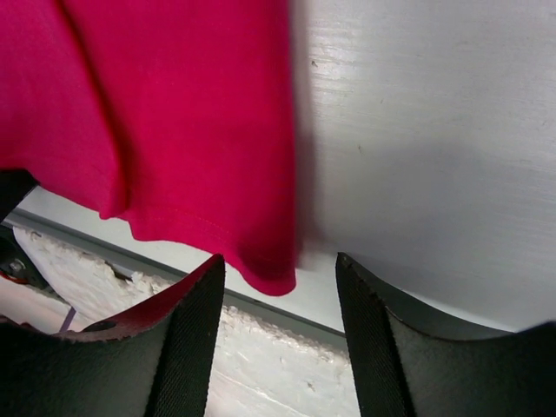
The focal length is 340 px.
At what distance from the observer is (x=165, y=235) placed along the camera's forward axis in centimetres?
17.7

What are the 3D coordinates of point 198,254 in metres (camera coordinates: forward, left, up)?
(0.197, 0.050, -0.024)

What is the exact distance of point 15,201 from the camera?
225 millimetres

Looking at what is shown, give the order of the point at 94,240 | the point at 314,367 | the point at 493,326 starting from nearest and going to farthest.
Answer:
the point at 493,326, the point at 314,367, the point at 94,240

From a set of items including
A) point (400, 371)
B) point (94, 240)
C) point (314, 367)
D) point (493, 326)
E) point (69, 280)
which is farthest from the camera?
point (69, 280)

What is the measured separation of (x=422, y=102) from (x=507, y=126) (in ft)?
0.075

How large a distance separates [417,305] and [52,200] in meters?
0.261

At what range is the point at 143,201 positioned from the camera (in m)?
0.171

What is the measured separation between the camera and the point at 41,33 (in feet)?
0.445

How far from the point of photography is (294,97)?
0.114 metres

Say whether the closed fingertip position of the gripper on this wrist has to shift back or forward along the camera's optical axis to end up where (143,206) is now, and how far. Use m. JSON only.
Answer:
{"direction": "forward", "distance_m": 0.023}

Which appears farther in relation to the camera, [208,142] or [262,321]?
[262,321]

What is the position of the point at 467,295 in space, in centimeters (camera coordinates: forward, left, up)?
(12.7, -6.9, -3.1)

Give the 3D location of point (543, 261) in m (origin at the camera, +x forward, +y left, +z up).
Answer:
(0.107, -0.082, -0.015)

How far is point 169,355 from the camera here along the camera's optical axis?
0.079 meters

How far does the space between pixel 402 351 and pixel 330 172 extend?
6.9 cm

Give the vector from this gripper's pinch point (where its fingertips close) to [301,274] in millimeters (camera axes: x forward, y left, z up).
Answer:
(16, -9, -12)

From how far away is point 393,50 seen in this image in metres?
0.093

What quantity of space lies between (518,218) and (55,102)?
19.7 cm

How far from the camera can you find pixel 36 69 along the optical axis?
15.2cm

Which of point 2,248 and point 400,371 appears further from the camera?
point 2,248

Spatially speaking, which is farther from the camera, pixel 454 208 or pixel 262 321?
pixel 262 321

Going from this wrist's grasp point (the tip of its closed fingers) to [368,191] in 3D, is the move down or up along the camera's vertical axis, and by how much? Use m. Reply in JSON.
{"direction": "up", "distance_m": 0.026}

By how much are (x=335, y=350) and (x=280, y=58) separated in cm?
14.6

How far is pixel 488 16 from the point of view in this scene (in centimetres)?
8.0

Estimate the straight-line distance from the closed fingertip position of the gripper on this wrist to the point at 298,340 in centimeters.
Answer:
6.7

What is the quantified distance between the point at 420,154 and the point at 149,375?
94 millimetres
